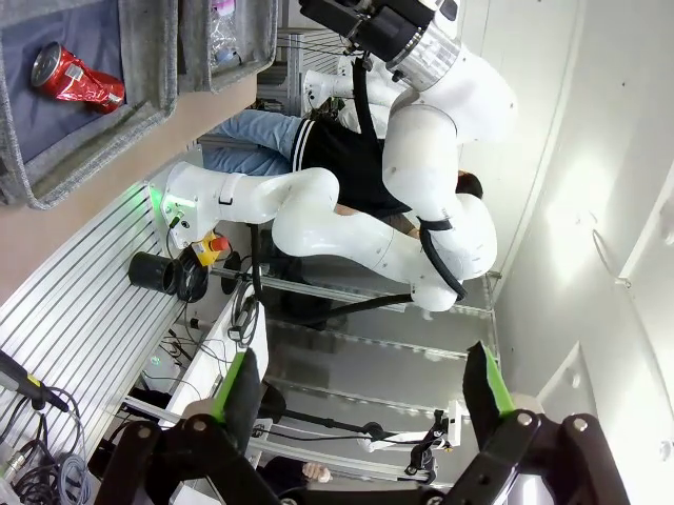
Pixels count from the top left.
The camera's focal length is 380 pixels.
Input: Given the surface at (385, 47) and the surface at (176, 306), return the one farther from the camera.
Output: The farther one is the surface at (176, 306).
Input: The surface at (637, 314) — depth?
Output: Its depth is about 1.563 meters.
Input: Pick the nearer of the surface at (551, 157) and the surface at (59, 267).
Output: The surface at (59, 267) is closer to the camera.
Input: So how far is the surface at (551, 157) from the surface at (44, 390)?
Output: Roughly 3.833 meters in a straight line.
Input: Give me the depth of the surface at (571, 366).
Output: I'd estimate 2.128 meters.
Input: Report the depth value at the surface at (44, 390).
Output: Its depth is about 0.484 meters.
Input: How far would I have to move to get from the surface at (385, 47) to the surface at (571, 366) in a straight line?
Output: Around 2.490 meters.
